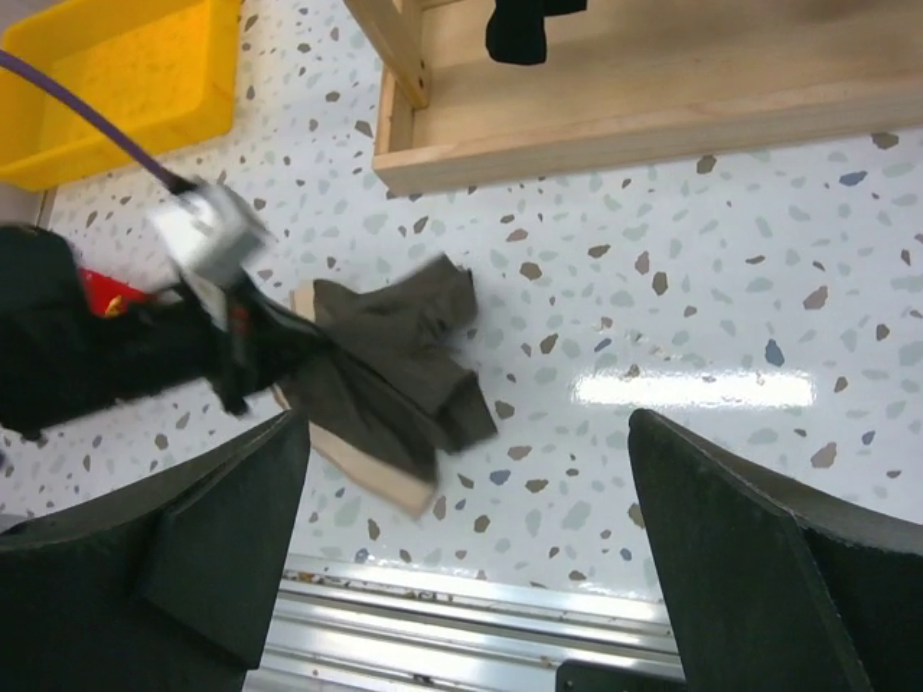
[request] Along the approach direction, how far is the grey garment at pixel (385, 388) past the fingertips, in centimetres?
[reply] 20.0
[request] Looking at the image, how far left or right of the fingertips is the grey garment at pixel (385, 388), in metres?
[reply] left 0.072
